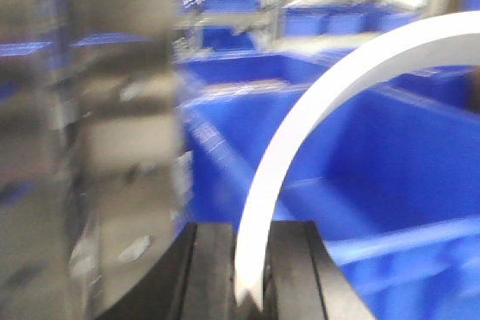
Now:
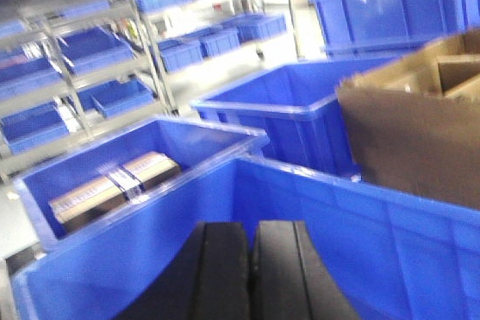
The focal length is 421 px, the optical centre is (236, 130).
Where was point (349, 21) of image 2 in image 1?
out of view
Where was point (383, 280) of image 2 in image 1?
[472, 208]
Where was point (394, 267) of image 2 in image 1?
out of view
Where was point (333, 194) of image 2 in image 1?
[454, 127]
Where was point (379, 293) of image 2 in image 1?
[464, 219]
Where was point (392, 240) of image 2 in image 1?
out of view
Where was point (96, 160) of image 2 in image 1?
[226, 69]
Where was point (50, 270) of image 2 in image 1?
[205, 110]
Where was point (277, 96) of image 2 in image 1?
hidden
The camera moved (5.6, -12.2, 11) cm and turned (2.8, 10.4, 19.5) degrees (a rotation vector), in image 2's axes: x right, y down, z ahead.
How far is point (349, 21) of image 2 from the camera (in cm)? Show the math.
In image 1: out of view, so can't triangulate
Estimated depth ≈ 120.7 cm
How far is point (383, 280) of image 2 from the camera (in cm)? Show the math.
In image 1: (472, 208)
Lens distortion: small
With the camera's turn undone = (472, 208) rotated by (-2.8, -10.4, -19.5) degrees = (396, 157)
Parallax in y = 157 - 280 = -123 px
Pixels from centre = 157 - 130 = 27 px
Depth = (focal length * move down - pixels from centre * move ahead) / parallax = (421 * (-12.2) - 27 * 11) / (-123) = (-5136.2 - 297) / (-123) = -5433.2 / (-123) = 44.2 cm
